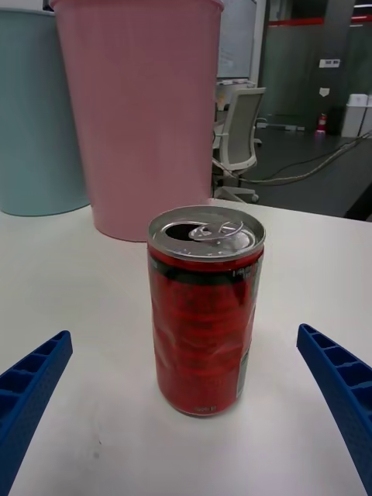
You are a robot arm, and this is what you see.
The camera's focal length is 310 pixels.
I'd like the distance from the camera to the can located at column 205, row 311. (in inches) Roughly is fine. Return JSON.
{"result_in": 5}

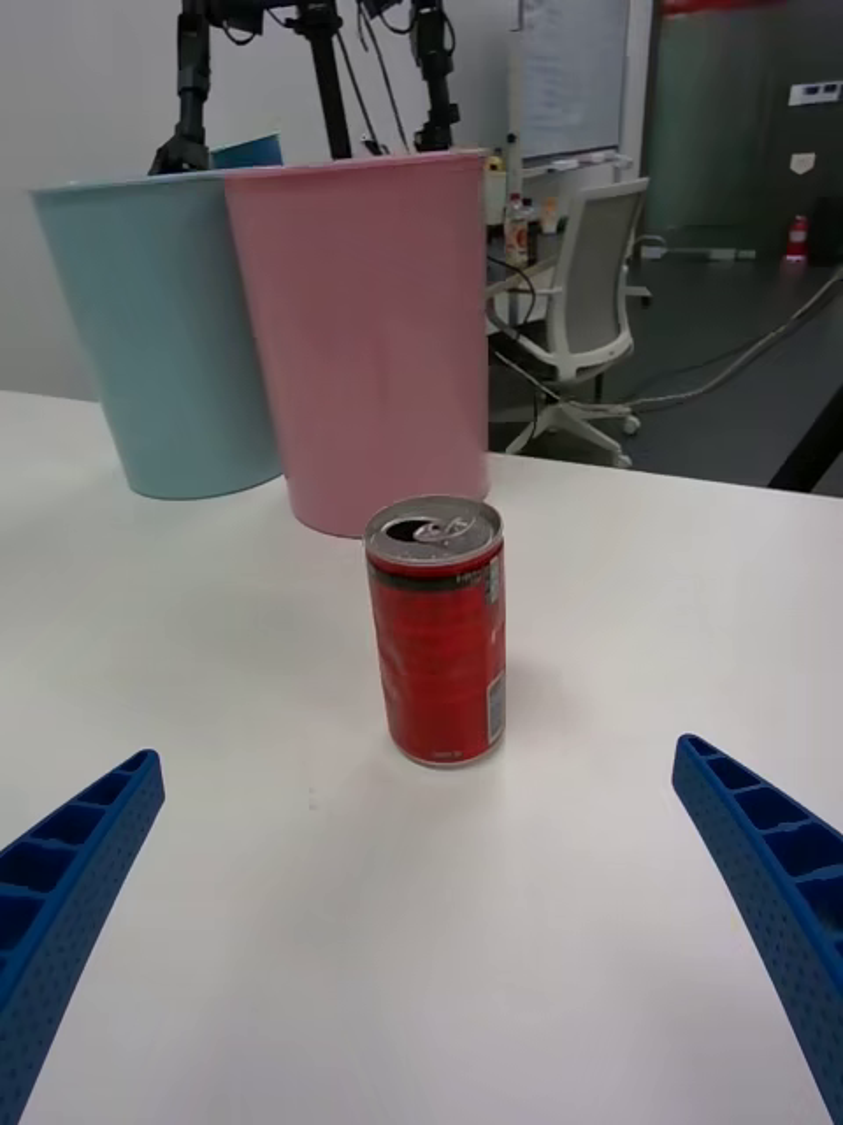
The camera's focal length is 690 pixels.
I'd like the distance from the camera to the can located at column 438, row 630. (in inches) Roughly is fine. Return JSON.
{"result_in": 10}

